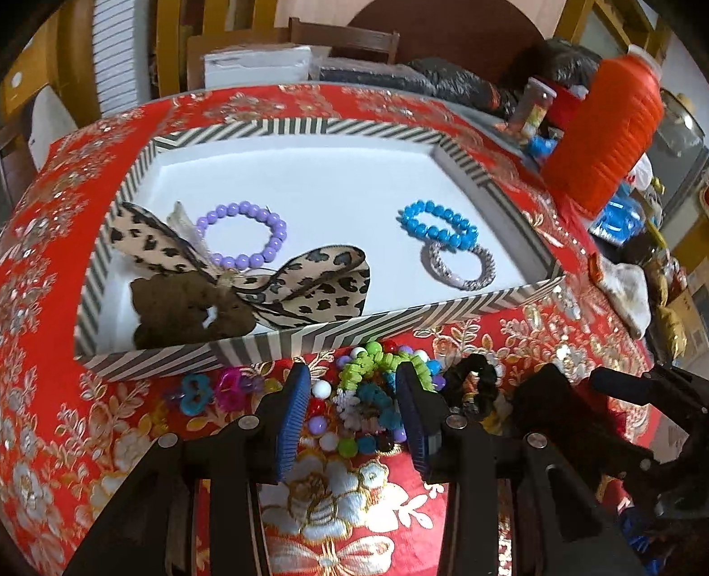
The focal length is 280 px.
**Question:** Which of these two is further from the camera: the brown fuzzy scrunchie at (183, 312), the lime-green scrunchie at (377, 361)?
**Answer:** The lime-green scrunchie.

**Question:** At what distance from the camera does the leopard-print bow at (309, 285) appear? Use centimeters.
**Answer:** ~13.0 cm.

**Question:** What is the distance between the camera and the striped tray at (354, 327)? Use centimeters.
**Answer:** ~12.5 cm.

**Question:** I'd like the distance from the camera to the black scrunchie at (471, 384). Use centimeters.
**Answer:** ~14.3 cm.

